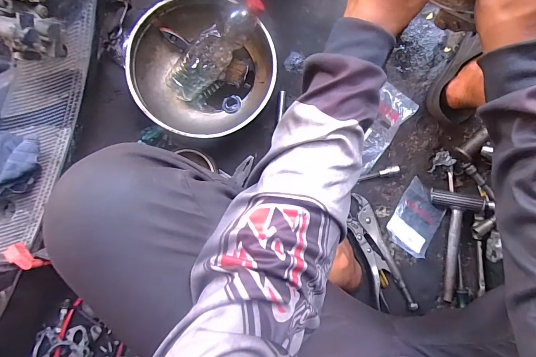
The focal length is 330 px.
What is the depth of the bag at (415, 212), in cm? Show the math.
Edge pixels: (428, 189), (399, 246)
Physical size parallel to the image plane ~ 13.0 cm
Size in the image = sqrt((428 - 399)**2 + (246 - 189)**2) = 64 px
Depth = focal length * physical size / size in the image = 330 * 13.0 / 64 = 67.0 cm
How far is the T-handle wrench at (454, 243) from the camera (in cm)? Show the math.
Edge pixels: (437, 189), (450, 305)
Physical size parallel to the image plane ~ 23.1 cm
Size in the image = sqrt((450 - 437)**2 + (305 - 189)**2) = 117 px
Depth = focal length * physical size / size in the image = 330 * 23.1 / 117 = 65.2 cm
